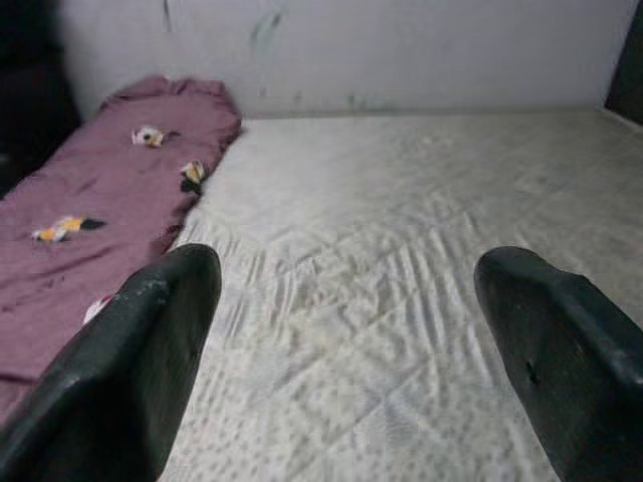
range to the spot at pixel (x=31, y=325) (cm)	58.2
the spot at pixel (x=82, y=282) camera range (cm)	65.8
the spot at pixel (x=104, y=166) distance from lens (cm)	103.5
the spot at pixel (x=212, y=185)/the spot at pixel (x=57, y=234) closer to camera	spot at pixel (x=57, y=234)
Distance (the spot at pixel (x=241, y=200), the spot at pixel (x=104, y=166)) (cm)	40.1
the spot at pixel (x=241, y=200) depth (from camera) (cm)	91.6
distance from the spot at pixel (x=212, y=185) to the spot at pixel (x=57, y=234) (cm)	34.0
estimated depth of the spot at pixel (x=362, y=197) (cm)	89.7
